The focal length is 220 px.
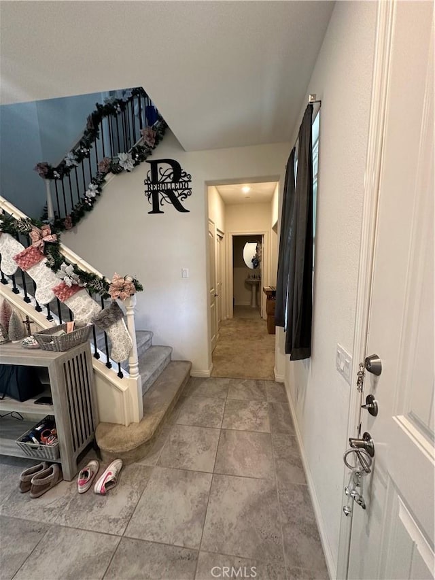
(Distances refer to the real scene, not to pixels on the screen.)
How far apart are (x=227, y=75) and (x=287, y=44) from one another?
40cm

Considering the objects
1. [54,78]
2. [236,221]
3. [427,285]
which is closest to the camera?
[427,285]

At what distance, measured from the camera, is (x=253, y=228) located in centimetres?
522

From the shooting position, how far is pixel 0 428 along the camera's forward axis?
70.4 inches

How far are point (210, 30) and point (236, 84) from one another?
0.43 m

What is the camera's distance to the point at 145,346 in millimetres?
2668

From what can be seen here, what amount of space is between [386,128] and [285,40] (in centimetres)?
109

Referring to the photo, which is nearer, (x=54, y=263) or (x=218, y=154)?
(x=54, y=263)

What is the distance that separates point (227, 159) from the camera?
250cm

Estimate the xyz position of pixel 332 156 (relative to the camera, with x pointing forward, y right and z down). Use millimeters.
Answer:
(1104, 567, -663)

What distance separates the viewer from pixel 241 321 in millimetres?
5285

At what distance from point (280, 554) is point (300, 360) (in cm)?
108

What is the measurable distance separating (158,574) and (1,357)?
5.04ft

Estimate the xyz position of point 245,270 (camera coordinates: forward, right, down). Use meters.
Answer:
(7.17, 0.88, -0.61)

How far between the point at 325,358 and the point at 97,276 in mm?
1647

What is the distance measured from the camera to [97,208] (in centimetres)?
280

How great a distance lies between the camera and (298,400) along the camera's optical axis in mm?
1906

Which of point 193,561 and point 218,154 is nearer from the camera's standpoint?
point 193,561

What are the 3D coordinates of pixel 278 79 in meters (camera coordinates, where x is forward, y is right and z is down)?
(1.53, 0.42, -1.44)

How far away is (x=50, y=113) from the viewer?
11.4 feet

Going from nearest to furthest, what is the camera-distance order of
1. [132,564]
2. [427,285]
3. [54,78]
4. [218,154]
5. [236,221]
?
[427,285] < [132,564] < [54,78] < [218,154] < [236,221]

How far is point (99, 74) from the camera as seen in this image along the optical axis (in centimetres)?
150
